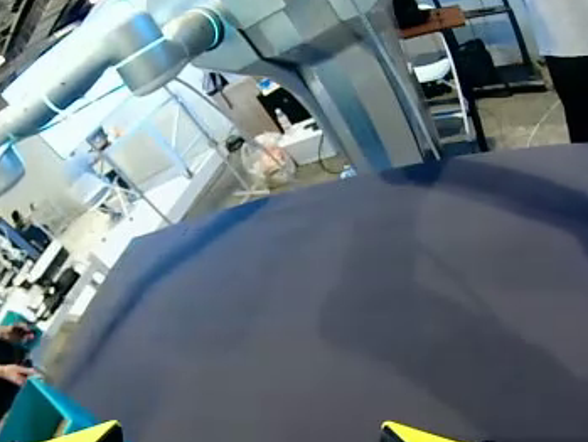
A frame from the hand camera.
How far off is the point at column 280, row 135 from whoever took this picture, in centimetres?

The camera is 282.9 centimetres from the point at column 280, row 135.

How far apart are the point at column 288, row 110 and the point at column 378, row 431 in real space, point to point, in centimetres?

My estimate is 270.2 centimetres.

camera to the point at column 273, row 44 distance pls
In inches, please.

Approximately 29.4 inches.

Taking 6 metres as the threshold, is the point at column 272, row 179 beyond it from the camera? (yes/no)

no

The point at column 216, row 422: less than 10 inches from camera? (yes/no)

no

